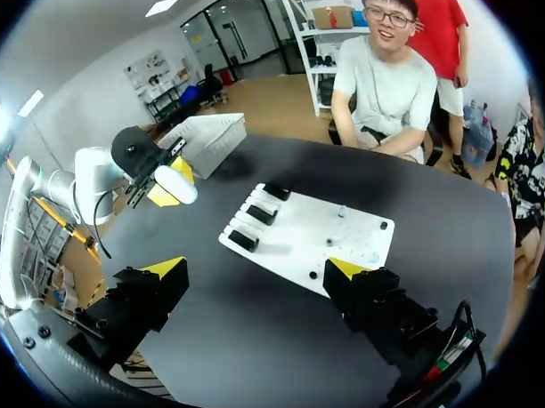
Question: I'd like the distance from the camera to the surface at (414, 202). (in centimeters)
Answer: Looks like 29.3 centimeters.

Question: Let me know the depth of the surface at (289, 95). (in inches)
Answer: About 98.7 inches.

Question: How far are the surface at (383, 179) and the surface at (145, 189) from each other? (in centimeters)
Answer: Straight line: 43.6 centimeters.

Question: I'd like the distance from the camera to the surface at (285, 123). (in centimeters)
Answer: Looks like 201.8 centimeters.

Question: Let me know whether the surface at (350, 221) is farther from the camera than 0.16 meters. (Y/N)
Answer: Y

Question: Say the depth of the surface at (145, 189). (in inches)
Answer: 9.0 inches.

